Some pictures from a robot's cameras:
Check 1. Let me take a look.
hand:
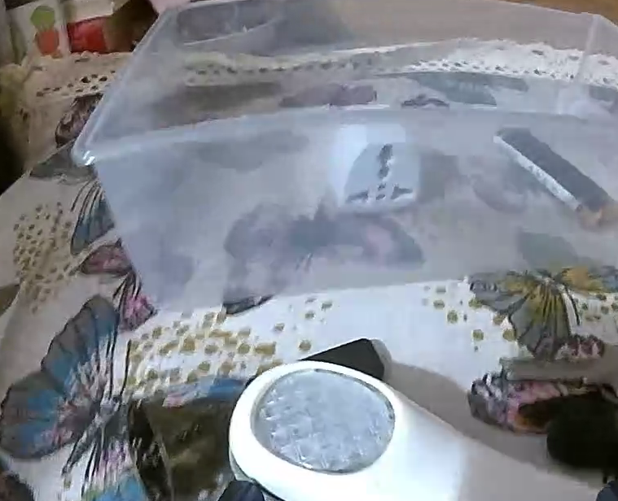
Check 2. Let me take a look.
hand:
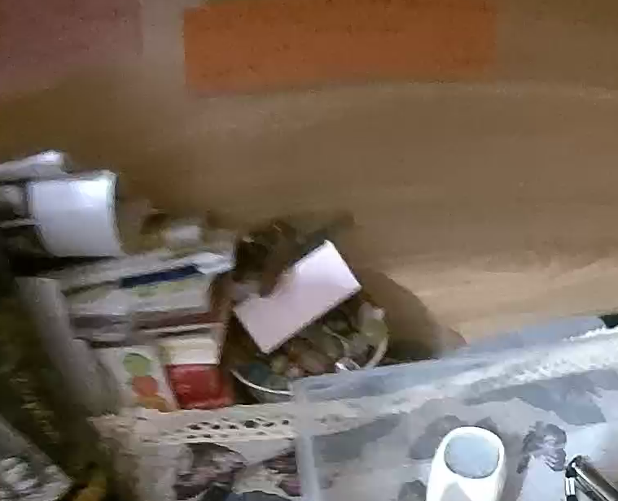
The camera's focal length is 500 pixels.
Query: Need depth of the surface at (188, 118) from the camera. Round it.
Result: 32 centimetres.
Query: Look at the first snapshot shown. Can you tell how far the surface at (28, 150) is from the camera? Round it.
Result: 29 centimetres.
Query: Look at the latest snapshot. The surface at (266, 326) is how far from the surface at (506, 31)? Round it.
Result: 26 centimetres.
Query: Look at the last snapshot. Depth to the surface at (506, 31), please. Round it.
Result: 31 centimetres.
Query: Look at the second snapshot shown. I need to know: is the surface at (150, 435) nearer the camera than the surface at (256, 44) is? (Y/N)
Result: Y.
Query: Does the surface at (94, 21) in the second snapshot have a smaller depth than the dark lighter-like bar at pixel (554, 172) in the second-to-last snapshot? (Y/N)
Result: N.
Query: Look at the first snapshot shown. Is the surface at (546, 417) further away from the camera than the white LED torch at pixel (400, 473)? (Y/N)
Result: Y.
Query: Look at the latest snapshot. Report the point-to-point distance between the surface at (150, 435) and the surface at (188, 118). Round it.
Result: 20 centimetres.
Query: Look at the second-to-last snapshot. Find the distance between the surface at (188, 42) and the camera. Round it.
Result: 27 centimetres.
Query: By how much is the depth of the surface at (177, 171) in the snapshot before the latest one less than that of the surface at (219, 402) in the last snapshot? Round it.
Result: 14 centimetres.
